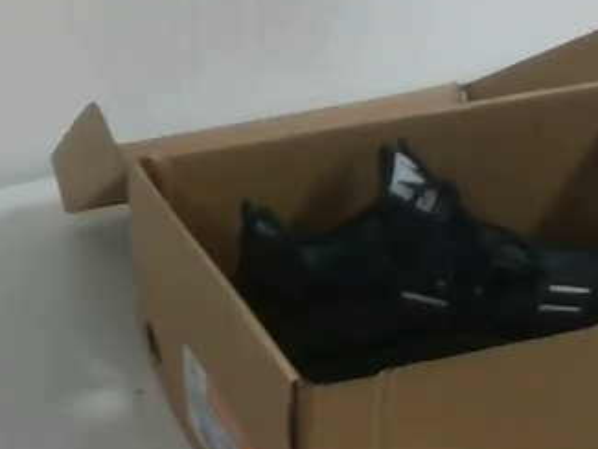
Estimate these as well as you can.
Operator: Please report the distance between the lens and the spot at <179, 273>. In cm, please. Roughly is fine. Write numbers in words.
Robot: fifty-one centimetres
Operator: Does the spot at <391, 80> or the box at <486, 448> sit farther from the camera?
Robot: the spot at <391, 80>
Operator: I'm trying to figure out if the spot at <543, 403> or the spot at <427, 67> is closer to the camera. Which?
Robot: the spot at <543, 403>
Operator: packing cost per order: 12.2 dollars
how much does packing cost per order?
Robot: 12.2 dollars
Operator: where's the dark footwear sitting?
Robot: it's inside the open cardboard box.
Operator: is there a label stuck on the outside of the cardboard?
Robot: yes, there is
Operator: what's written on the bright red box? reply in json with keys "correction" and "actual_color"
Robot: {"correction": "the box isn't bright red", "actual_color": "brown"}
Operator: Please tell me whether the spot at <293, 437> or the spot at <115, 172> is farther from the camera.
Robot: the spot at <115, 172>
